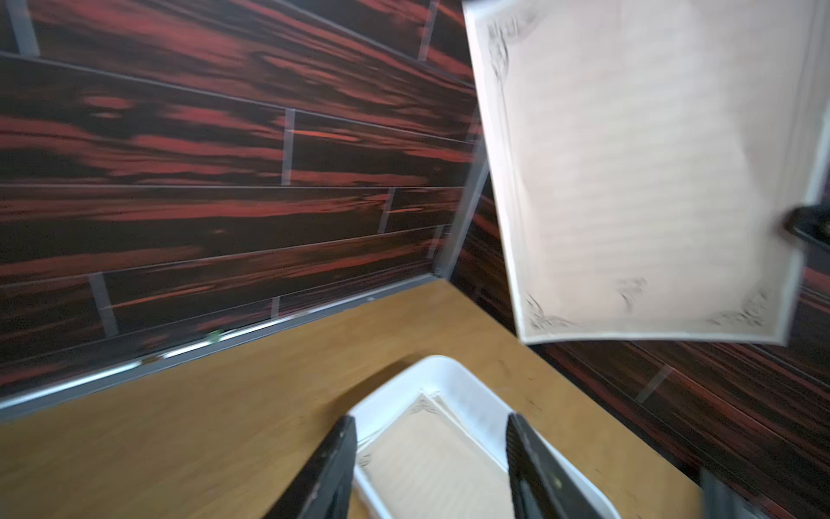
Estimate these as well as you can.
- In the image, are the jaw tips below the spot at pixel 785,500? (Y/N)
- N.
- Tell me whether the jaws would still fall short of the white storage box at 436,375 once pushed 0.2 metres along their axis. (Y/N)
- Y.
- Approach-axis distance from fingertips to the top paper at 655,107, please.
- Close to 14.3 centimetres.
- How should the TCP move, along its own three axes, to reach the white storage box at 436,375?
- It's 2.1 centimetres right, 31.4 centimetres down and 31.5 centimetres forward in the gripper's frame.
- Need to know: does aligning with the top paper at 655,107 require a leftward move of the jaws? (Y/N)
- N.
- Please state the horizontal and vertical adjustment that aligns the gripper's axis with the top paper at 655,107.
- Aligning the claw with the top paper at 655,107 in gripper coordinates takes 14.6 centimetres right and 8.8 centimetres up.
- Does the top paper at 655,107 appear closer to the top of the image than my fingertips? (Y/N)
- Y.
